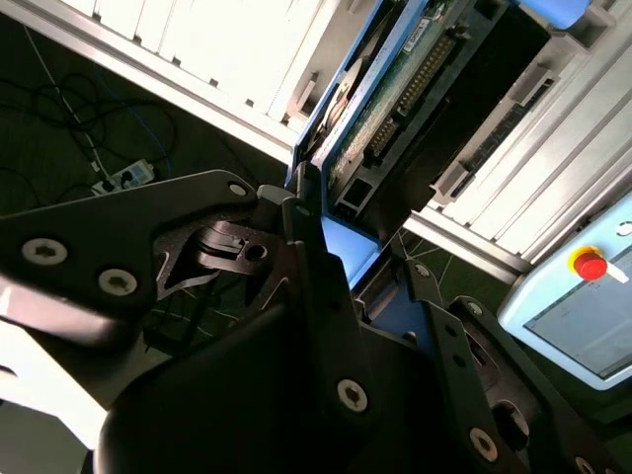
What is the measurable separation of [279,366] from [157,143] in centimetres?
137.3

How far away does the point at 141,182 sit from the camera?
53.30 inches

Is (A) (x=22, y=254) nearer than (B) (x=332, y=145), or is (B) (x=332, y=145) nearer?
(A) (x=22, y=254)

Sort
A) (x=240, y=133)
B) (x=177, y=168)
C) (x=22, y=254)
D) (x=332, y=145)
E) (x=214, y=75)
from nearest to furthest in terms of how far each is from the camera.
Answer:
1. (x=22, y=254)
2. (x=332, y=145)
3. (x=214, y=75)
4. (x=240, y=133)
5. (x=177, y=168)

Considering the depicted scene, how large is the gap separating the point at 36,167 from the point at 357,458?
163.7cm

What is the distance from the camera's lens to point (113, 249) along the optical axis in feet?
0.237

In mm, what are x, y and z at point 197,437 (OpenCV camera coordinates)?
(-17, 29, 56)

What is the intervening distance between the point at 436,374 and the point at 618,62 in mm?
428

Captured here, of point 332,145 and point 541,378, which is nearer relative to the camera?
point 541,378

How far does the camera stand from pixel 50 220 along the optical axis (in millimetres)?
71

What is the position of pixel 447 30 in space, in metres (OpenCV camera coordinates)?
(0.036, -0.056, 0.106)

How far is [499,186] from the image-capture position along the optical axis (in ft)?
1.411

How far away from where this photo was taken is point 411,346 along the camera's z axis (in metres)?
0.095

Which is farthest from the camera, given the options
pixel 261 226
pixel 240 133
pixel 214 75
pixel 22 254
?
pixel 240 133

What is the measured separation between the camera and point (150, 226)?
82mm

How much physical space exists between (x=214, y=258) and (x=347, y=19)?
0.321m

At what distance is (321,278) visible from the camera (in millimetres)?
89

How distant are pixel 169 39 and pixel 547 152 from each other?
400 millimetres

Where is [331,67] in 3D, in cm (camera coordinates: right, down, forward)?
(1.6, -15.9, 37.1)

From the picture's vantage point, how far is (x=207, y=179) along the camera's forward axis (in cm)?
10.6

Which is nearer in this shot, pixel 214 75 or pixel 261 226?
pixel 261 226

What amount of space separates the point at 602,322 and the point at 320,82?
1.450 ft

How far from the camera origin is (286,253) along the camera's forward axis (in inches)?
3.96
